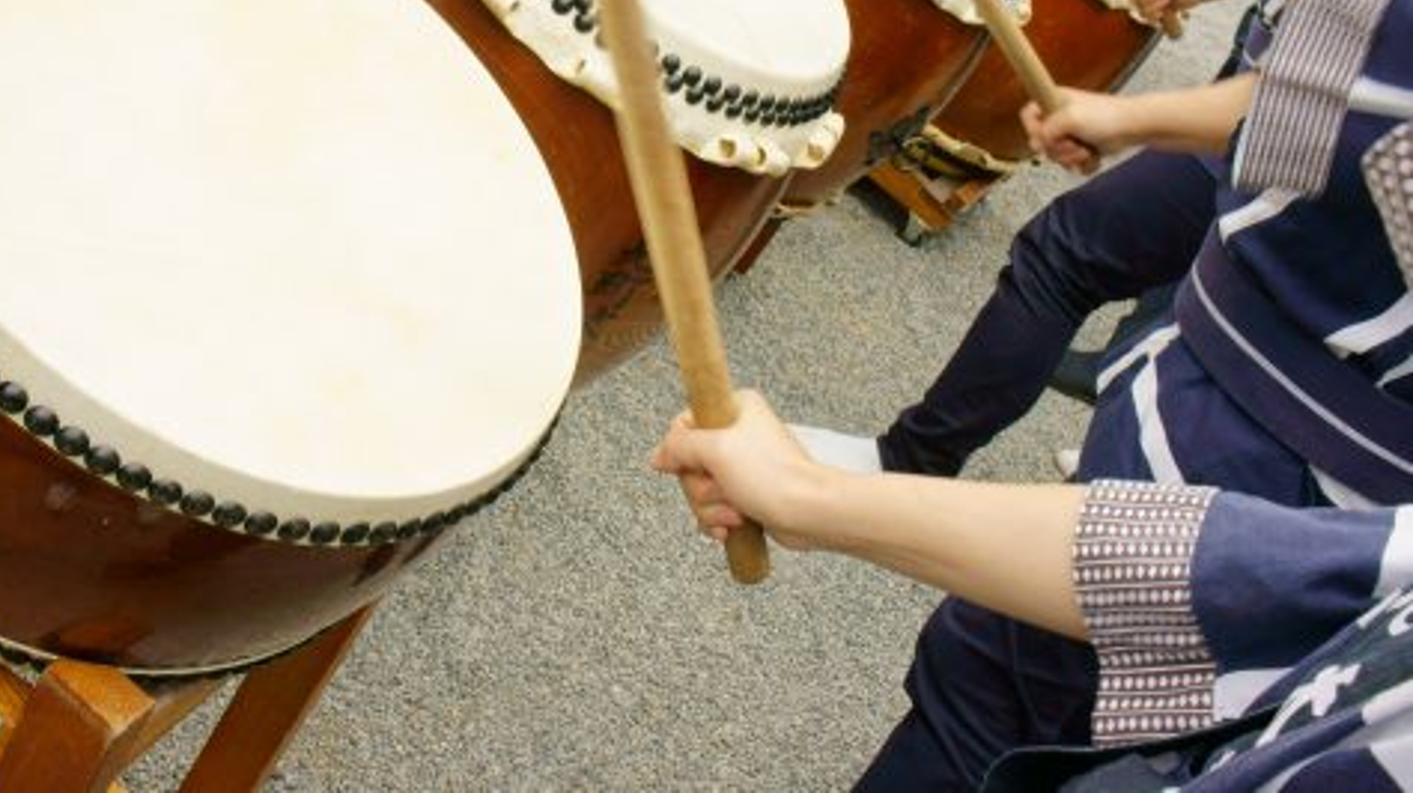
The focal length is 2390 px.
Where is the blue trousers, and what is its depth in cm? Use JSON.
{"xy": [1056, 302], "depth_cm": 241.1}
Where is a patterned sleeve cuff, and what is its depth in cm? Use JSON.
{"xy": [1143, 609], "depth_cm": 140.1}
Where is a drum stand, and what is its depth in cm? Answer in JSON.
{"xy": [925, 195], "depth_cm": 333.6}
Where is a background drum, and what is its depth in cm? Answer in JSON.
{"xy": [538, 19], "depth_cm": 176.5}
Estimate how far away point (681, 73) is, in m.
1.770
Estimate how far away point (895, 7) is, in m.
2.214
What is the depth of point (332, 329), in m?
1.420
